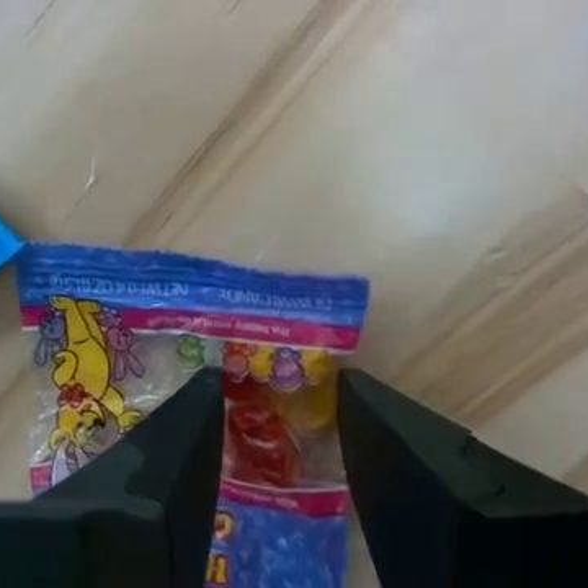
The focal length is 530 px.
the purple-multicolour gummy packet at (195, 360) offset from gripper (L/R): left by 1.8 centimetres
